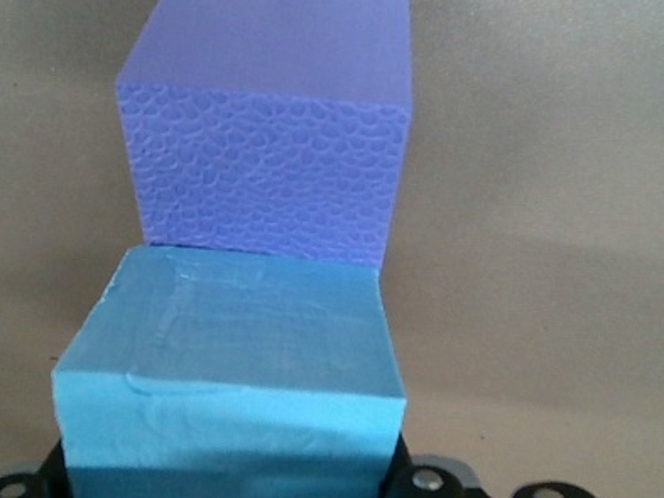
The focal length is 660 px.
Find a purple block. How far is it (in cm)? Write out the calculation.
Position in the image: (267, 127)
Edges: (117, 98), (409, 120)
Span in pixels = √((409 - 117)² + (120 - 98)²) = 293 px
Actual span ≈ 5.7 cm
Distance from the camera = focal length × actual span / span in pixels = 660 × 5.7 / 293 = 12.8 cm
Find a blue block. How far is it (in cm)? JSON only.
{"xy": [227, 397], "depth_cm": 10.9}
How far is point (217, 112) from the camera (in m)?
0.127
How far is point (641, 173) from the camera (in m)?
0.204
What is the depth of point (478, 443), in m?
0.246
